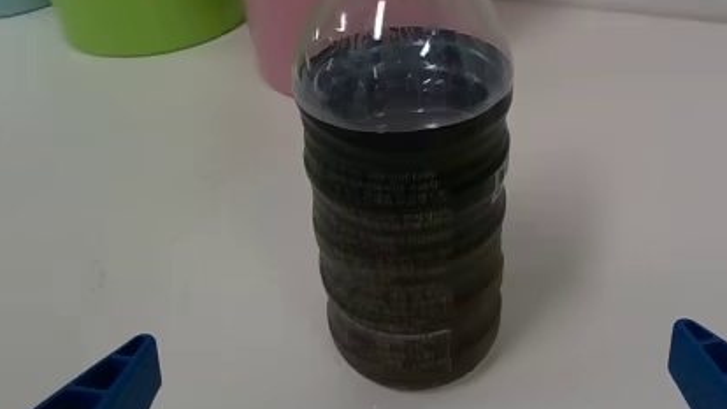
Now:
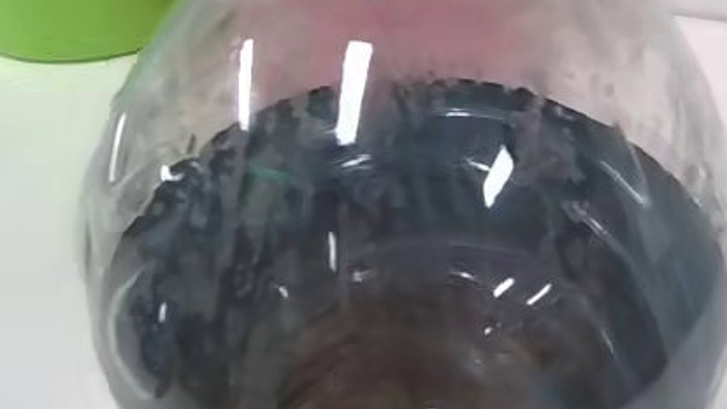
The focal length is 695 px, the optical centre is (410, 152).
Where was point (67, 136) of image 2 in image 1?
[148, 102]
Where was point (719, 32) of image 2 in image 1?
[614, 17]
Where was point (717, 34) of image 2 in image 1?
[613, 19]
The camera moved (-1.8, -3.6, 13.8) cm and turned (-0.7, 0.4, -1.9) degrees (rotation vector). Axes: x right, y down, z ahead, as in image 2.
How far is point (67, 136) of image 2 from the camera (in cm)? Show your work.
Match in image 1: (148, 102)
Lens distortion: small
Without the rotation = (148, 102) rotated by (0.7, -0.4, 1.9) degrees = (144, 85)
Disparity in x = 144 - 67 = 77 px
Pixels from centre = 144 - 410 = -266 px
Depth = (focal length * move right - pixels from centre * move ahead) / disparity = (695 * (-1.8) - (-266) * 13.8) / 77 = (-1251 - (-3670.8)) / 77 = 2419.8 / 77 = 31.4 cm
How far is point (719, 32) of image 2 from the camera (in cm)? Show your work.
Match in image 1: (614, 17)
Lens distortion: small
Without the rotation = (614, 17) rotated by (0.7, -0.4, 1.9) degrees = (614, 15)
Disparity in x = 614 - 719 = -105 px
Pixels from centre = 614 - 410 = 204 px
Depth = (focal length * move right - pixels from centre * move ahead) / disparity = (695 * (-1.8) - 204 * 13.8) / (-105) = (-1251 - 2815.2) / (-105) = -4066.2 / (-105) = 38.7 cm
